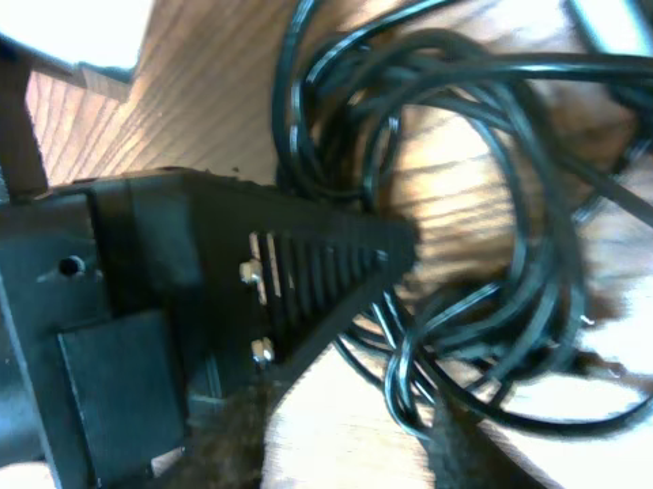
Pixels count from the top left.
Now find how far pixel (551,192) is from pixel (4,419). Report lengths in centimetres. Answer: 12.7cm
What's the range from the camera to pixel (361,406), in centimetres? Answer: 20.4cm
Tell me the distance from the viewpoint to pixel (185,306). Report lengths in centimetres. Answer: 8.9cm
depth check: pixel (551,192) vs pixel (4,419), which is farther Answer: pixel (551,192)
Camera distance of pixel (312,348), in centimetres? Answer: 12.2cm
